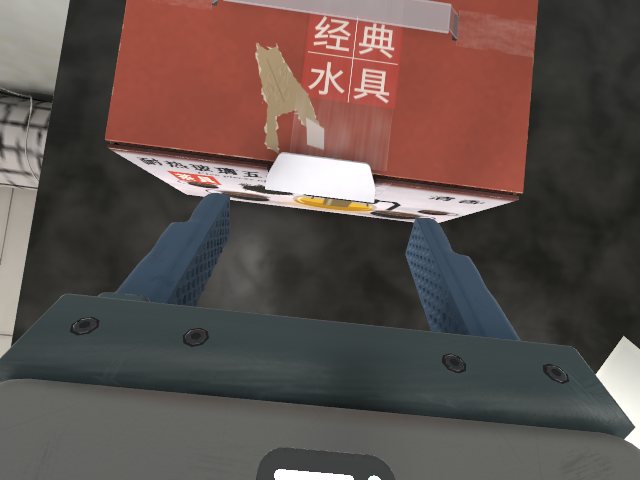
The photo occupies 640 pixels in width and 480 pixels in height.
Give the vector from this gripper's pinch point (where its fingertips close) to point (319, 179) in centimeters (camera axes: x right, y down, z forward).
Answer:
(-0.1, -2.2, 1.1)

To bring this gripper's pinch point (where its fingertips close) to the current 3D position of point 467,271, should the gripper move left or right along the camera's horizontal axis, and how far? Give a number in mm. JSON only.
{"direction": "right", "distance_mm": 50}

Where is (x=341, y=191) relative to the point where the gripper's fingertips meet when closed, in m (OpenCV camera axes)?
(0.010, -0.017, 0.013)

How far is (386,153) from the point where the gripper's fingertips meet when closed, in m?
0.051

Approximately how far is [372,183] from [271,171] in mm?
49

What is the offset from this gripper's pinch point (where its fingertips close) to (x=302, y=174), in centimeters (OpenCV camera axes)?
(-0.9, -2.5, 1.0)

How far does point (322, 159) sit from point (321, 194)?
1.7 centimetres

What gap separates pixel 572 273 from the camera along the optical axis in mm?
310

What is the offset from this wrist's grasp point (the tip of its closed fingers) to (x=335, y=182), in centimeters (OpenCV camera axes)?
(0.7, -2.1, 1.1)

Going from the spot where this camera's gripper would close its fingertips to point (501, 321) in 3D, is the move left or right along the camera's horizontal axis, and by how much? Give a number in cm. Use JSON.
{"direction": "right", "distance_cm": 5.1}

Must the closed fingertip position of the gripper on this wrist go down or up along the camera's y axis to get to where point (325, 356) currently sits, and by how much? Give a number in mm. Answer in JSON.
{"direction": "down", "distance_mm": 29}

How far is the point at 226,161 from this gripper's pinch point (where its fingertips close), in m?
0.058

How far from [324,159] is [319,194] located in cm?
1.8

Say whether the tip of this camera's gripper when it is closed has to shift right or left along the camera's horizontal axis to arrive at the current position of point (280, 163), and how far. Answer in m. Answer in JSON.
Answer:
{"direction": "left", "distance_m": 0.019}

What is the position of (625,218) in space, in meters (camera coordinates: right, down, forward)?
(0.264, -0.019, 0.315)

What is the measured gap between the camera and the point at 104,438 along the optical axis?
5.1cm

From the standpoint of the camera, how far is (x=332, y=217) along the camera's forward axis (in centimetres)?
30.2

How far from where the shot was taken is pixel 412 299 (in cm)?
30.1

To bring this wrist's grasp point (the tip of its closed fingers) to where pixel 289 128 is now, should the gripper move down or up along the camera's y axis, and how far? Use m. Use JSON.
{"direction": "up", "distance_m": 0.048}

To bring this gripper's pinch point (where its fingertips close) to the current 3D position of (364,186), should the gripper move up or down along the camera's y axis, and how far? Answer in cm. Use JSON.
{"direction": "up", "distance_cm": 1.9}
